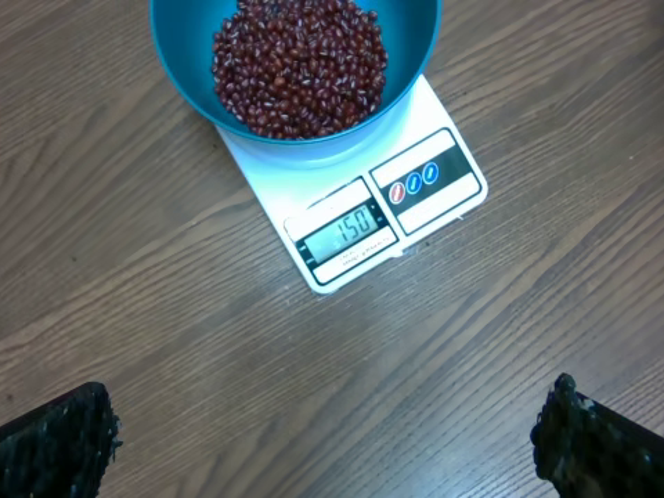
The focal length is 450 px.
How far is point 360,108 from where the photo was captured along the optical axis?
0.30m

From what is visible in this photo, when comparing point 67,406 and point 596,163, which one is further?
point 596,163

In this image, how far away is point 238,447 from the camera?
0.34m

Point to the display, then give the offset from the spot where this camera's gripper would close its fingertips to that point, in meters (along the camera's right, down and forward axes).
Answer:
[345,228], offset (0.010, -0.049, 0.237)

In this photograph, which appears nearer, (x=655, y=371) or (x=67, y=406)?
(x=67, y=406)

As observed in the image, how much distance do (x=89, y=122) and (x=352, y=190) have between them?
219 millimetres

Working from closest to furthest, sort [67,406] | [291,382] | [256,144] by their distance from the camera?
[67,406]
[256,144]
[291,382]

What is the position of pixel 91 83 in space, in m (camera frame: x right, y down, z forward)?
(-0.194, -0.133, 0.361)

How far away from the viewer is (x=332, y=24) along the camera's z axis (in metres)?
0.31

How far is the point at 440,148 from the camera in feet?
1.09

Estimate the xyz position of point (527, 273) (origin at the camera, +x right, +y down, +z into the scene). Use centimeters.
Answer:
(15.1, 1.9, 34.4)

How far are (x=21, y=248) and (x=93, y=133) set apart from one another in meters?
0.11

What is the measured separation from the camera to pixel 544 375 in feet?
1.11

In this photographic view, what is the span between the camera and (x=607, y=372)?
33.8 centimetres

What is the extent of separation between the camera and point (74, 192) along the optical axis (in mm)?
354

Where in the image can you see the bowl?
(414, 56)

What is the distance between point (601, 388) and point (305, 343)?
22.7 cm

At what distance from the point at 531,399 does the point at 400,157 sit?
20.7 centimetres

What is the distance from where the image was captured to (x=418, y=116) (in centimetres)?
33.2

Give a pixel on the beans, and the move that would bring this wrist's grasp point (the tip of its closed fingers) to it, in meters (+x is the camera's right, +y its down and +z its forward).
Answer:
(299,69), offset (-0.021, -0.152, 0.200)
